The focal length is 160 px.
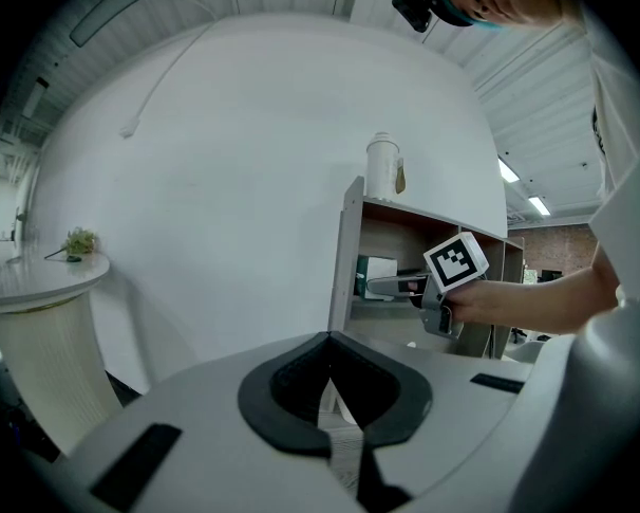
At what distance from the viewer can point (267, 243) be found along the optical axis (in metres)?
0.429

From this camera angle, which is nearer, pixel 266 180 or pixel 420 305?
pixel 420 305

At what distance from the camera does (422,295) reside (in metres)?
0.225

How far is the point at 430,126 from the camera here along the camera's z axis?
48.3cm

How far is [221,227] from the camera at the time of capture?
0.412 meters

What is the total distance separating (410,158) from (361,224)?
0.326 metres

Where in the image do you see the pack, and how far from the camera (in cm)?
(376, 275), 30.1 cm

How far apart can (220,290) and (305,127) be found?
1.860ft

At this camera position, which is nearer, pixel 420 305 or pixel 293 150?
pixel 420 305

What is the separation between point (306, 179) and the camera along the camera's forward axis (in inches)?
17.16

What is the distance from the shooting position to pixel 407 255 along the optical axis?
0.476 meters

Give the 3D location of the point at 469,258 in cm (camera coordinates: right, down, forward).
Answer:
(21.0, 0.3, 17.5)

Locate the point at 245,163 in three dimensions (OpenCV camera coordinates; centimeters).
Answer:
(-22.4, -27.8, 41.5)

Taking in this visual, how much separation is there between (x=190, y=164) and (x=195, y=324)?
0.506m

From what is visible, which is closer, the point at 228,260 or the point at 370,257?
the point at 370,257

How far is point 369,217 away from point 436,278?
288 mm

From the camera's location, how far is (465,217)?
1.663ft

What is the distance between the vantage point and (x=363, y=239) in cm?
45.8
